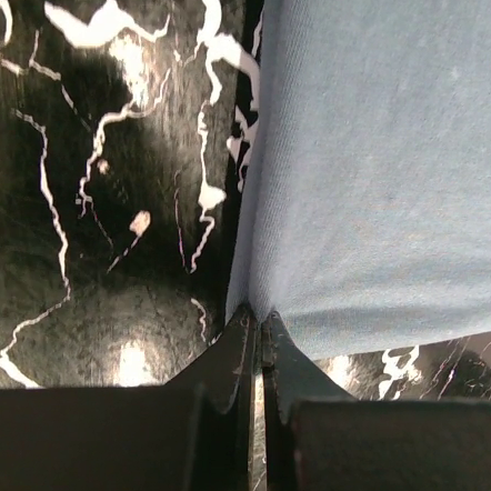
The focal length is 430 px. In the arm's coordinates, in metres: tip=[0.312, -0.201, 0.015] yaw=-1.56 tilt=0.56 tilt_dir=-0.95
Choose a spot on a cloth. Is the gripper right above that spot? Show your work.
Cloth: pixel (410, 164)
Where the gripper would land: (254, 316)
Gap right in the picture ~ 0.056 m
Gap up in the picture ~ 0.048 m
Picture right, in the arm's axes = (cos(yaw), sin(yaw)) = (cos(-1.56), sin(-1.56)) = (0.011, -1.000)
Picture up, in the arm's axes = (-sin(yaw), cos(yaw)) = (1.000, 0.011)
Move = gap right * picture right + gap up * picture up = 0.056 * (0.011, -1.000) + 0.048 * (1.000, 0.011) = (0.049, -0.055) m
Goal = tip + move = (0.312, -0.201) + (0.049, -0.055) = (0.361, -0.256) m
Length of the move = sqrt(0.049**2 + (-0.055)**2) = 0.074 m
Lined up (within 0.02 m)? 0.074 >= 0.02, so no
